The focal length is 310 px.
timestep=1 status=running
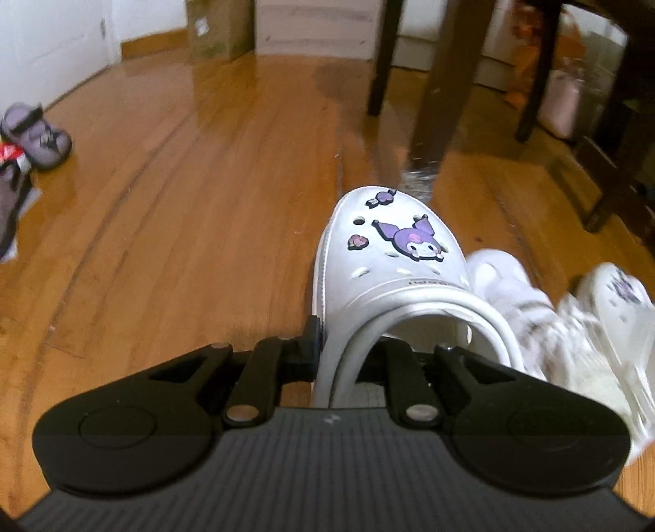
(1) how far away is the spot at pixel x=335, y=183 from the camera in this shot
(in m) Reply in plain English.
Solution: 0.456m or so.
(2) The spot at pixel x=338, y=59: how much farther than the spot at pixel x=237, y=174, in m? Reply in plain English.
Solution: 0.529m behind.
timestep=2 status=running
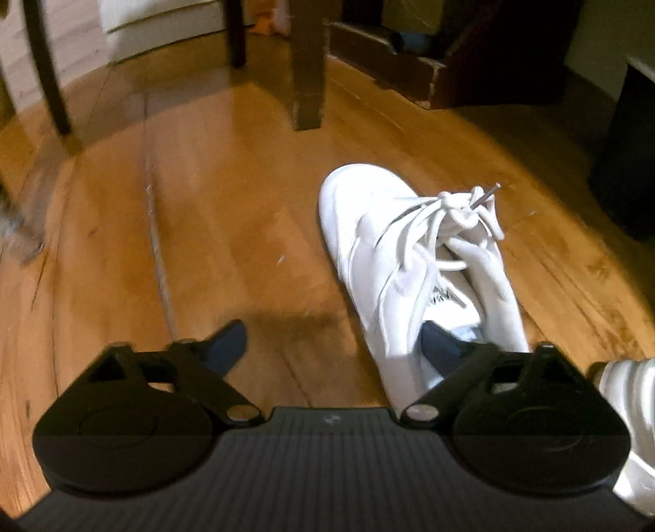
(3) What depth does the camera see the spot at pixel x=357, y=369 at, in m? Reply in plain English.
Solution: Its depth is about 0.215m.
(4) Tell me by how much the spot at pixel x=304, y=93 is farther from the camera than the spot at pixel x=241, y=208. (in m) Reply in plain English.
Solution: Estimated 0.067m.
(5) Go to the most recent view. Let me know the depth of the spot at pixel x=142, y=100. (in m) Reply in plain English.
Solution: About 0.497m from the camera.
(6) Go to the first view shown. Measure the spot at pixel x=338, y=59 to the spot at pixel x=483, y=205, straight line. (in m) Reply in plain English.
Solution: The distance is about 0.887m.
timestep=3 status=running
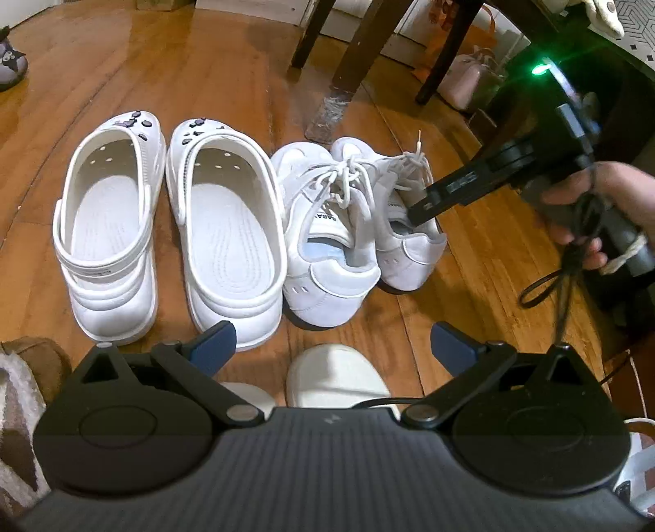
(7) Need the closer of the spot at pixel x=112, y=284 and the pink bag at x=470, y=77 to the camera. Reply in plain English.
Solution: The spot at pixel x=112, y=284, by the look of it.
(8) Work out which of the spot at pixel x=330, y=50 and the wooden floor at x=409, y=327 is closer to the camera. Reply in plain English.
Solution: The wooden floor at x=409, y=327 is closer.
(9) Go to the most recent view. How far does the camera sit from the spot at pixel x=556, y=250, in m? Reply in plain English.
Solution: Depth: 0.660m.
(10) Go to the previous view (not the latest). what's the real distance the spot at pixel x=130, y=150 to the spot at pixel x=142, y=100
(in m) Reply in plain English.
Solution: They're about 0.234m apart.
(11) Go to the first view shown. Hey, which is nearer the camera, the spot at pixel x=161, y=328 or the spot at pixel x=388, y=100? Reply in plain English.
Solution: I'd say the spot at pixel x=161, y=328.
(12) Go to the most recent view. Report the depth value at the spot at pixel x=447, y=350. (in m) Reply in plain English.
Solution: Estimated at 0.118m.
